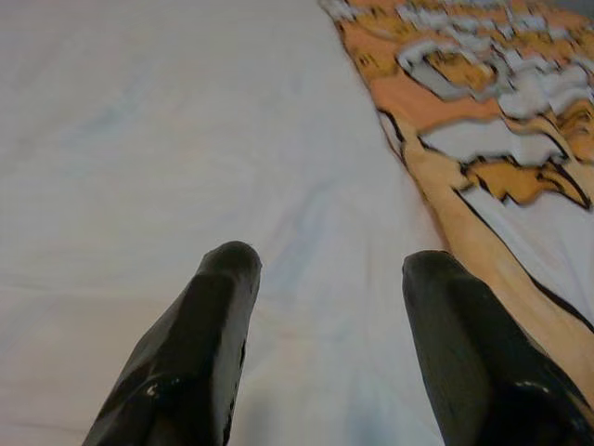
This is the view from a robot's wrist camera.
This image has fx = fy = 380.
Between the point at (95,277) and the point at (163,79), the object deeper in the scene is the point at (163,79).
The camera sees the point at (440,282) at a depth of 8.3 centimetres.
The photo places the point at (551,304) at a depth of 21.5 centimetres.
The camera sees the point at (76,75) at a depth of 37.0 centimetres.
